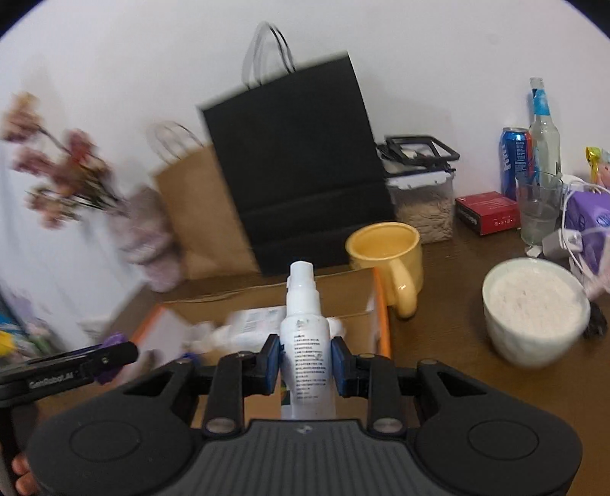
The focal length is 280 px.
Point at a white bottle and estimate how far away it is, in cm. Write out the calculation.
Pixel: (304, 329)
Edge pixels: (280, 342), (329, 338)
Size in pixels = √((329 − 280)² + (342 − 338)²) = 49 px
True size ≈ 2.4 cm
Depth = focal length × true size / size in pixels = 280 × 2.4 / 49 = 13.7 cm
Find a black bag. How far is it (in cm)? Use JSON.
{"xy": [301, 166], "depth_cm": 40.8}
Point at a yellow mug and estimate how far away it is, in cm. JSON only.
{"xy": [401, 277], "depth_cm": 30.2}
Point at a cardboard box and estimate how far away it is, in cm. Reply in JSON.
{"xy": [352, 297], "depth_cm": 34.8}
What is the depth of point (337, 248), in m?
0.471
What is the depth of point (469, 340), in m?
0.272
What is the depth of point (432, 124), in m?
0.424
